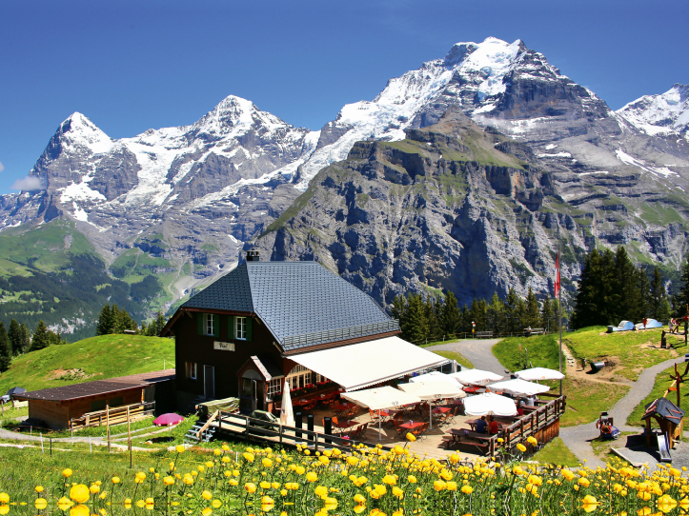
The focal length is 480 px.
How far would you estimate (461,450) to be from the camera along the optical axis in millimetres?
21081

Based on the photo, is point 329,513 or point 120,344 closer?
point 329,513

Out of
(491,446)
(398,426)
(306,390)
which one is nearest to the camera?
(491,446)

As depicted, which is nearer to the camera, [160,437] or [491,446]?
[491,446]

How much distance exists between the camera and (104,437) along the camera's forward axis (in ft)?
87.8

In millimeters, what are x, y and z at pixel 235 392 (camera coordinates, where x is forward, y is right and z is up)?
(30191, -6816, -8482)

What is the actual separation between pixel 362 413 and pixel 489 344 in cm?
3856

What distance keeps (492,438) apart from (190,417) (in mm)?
17610

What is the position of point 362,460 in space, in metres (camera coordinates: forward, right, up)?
(9.26, 0.35, -3.90)

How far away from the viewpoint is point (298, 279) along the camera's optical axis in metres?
35.5

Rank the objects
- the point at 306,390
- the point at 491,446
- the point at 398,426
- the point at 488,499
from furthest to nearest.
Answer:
the point at 306,390
the point at 398,426
the point at 491,446
the point at 488,499

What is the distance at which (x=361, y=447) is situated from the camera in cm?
968

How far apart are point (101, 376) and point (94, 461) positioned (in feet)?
112

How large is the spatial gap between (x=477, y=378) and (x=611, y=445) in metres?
8.32

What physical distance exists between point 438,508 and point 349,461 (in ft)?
4.19

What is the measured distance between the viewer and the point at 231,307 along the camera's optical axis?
30.9 m

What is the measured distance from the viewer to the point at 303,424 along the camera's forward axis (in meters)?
27.1

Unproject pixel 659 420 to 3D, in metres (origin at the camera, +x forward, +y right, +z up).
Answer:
(22.46, 14.64, -7.56)

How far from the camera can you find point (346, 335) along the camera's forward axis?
32.0 meters

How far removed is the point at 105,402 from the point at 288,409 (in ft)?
46.9

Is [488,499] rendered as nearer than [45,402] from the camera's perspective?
Yes

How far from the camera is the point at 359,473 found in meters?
7.82

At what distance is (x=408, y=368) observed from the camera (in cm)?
3047
